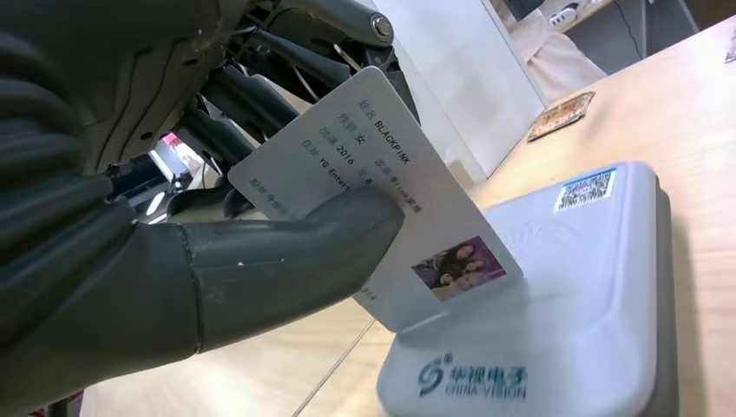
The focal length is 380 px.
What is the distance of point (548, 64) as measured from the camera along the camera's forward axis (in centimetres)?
78.2

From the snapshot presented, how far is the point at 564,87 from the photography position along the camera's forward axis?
0.76 meters

